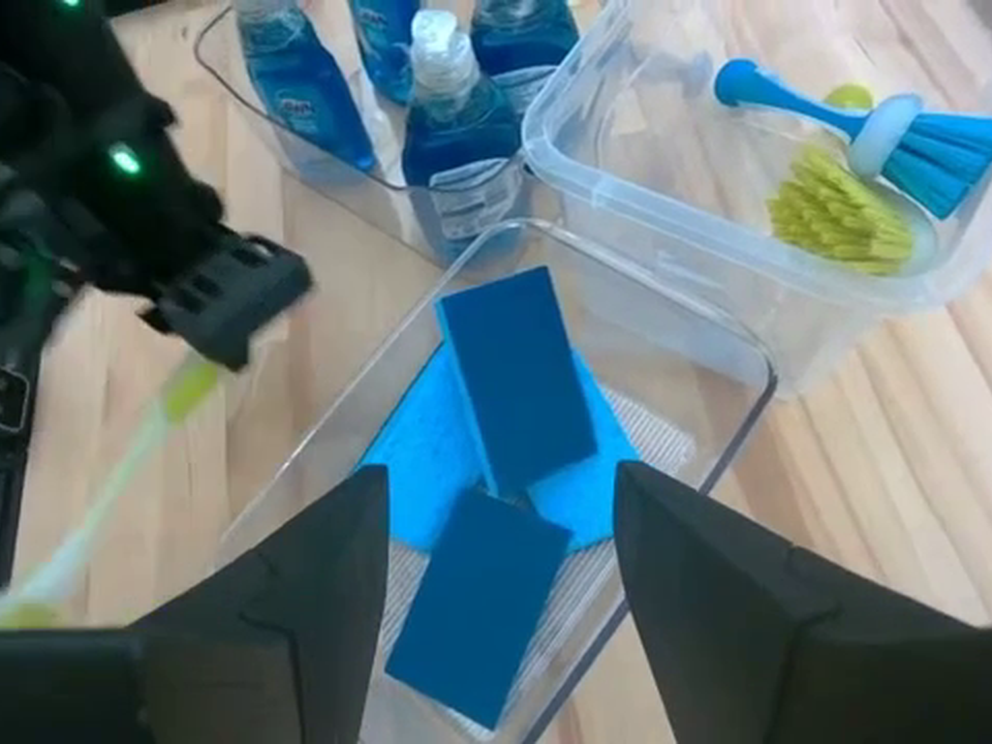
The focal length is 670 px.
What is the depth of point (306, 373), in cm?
44.8
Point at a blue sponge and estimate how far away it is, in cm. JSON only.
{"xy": [497, 559], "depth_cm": 34.6}
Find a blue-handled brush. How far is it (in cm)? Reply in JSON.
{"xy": [933, 151], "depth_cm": 24.3}
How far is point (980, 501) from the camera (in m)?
0.339
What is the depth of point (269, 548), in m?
0.075
